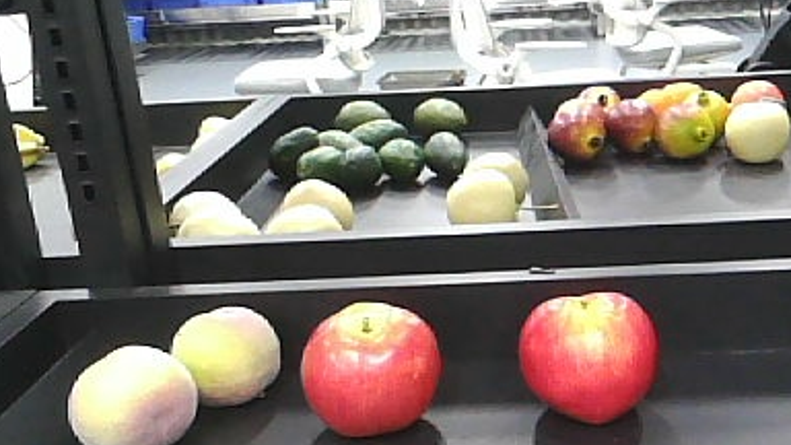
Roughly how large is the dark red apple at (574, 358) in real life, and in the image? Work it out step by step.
Physical span ≈ 9.7 cm
Opposite edges: (520, 358), (658, 358)
Span in the image = 658 - 520 = 138 px
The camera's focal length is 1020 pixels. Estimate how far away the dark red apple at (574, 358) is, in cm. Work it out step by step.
Depth = focal length × physical span / span in the image = 1020 × 9.7 / 138 = 71.7 cm
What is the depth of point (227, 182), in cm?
124.9
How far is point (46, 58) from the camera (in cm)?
78.8
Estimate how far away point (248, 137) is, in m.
1.347
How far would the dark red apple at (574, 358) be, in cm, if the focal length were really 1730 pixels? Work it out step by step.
Depth = focal length × physical span / span in the image = 1730 × 9.7 / 138 = 121.6 cm
